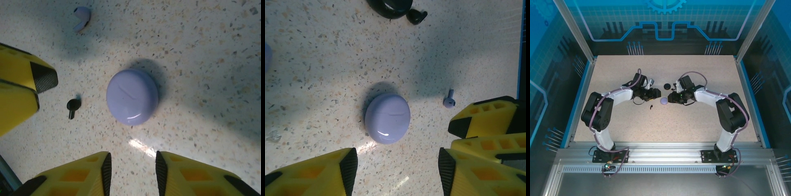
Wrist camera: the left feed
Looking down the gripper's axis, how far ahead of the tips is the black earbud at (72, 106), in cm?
9.9 centimeters
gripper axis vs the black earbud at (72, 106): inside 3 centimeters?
no
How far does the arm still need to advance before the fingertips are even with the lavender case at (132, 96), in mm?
48 millimeters
